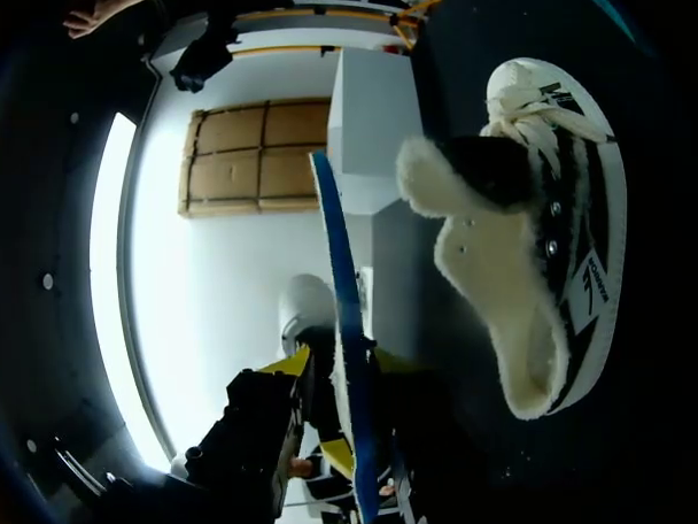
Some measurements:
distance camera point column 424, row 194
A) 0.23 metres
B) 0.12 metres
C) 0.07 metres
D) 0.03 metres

B

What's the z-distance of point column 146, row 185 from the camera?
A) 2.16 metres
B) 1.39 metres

B

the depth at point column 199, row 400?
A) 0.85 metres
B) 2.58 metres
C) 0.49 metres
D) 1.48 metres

D

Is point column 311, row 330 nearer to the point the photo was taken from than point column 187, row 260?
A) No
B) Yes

B

